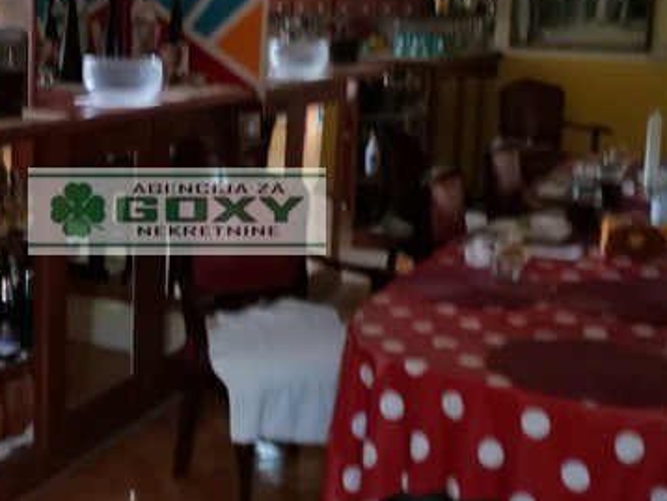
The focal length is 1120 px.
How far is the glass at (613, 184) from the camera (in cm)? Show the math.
Edge pixels: (613, 148), (613, 211)
Real size: about 21.7 cm
Size in the image = 211 - 148 = 63 px
Depth = focal length * real size / size in the image = 1120 * 21.7 / 63 = 385.8 cm
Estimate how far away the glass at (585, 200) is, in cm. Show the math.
Edge pixels: (586, 164), (584, 237)
Real size: about 21.1 cm
Size in the image = sqrt((586 - 584)^2 + (237 - 164)^2) = 73 px
Depth = focal length * real size / size in the image = 1120 * 21.1 / 73 = 323.7 cm
